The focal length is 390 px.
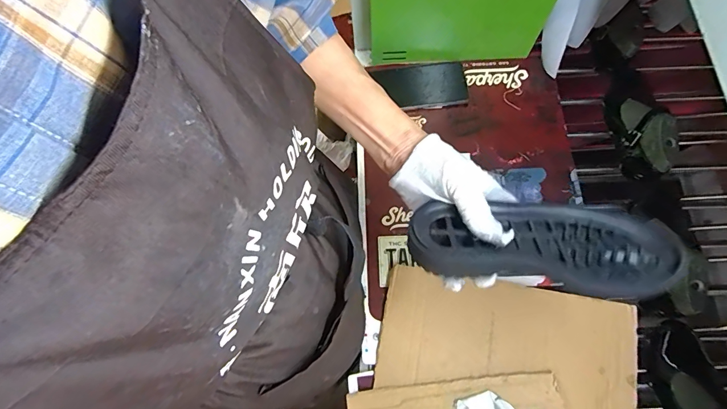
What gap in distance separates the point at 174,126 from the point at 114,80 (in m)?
0.03

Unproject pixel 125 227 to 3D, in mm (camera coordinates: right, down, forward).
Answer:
(-88, 9, 143)

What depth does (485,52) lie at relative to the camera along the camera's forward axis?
0.61 metres

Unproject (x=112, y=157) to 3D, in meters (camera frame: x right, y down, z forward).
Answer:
(-0.083, -0.016, 0.128)

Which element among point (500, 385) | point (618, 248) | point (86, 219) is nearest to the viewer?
point (86, 219)

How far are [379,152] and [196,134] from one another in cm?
23.7

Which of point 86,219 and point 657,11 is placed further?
point 657,11

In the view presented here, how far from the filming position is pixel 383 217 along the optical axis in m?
0.57

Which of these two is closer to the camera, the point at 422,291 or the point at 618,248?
the point at 618,248

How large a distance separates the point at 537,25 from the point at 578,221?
1.178ft

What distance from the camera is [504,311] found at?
0.51 m

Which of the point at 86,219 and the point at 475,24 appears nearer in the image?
the point at 86,219

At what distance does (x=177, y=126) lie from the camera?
14.3cm

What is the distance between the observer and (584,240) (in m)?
0.32

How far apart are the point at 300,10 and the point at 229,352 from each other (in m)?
0.28

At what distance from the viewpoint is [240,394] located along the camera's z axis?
1.097ft

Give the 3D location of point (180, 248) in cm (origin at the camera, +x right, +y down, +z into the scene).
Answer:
(-7.4, 1.8, 15.8)

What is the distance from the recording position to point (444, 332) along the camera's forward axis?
1.661 ft

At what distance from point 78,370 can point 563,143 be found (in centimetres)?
64.2

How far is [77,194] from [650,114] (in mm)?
710

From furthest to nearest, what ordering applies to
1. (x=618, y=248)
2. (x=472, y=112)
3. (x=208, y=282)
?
1. (x=472, y=112)
2. (x=618, y=248)
3. (x=208, y=282)

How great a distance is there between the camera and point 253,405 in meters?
0.35

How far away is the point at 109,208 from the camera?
0.452 ft
